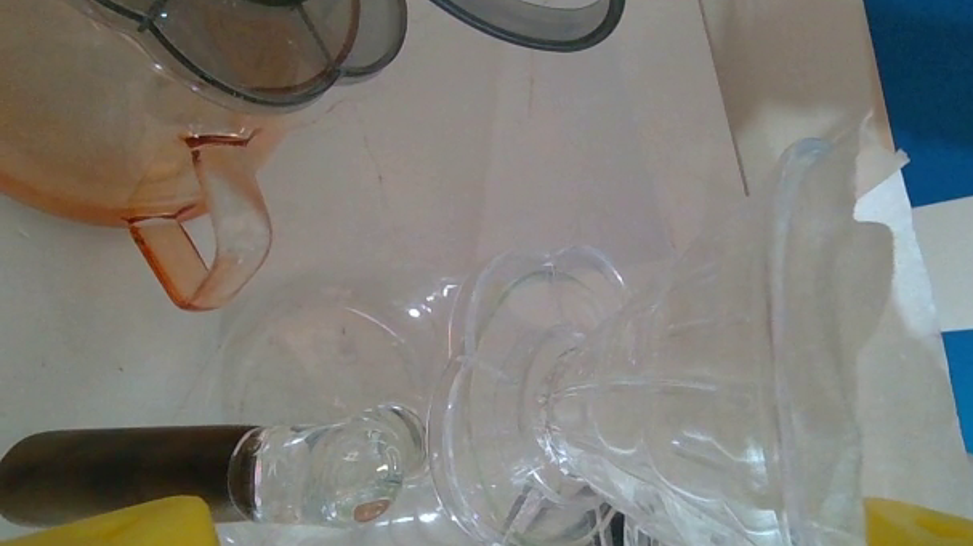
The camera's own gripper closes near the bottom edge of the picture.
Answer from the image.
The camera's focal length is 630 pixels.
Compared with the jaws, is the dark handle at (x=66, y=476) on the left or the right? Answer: left
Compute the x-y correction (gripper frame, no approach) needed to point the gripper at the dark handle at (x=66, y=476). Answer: 3.9 inches left and 0.9 inches down
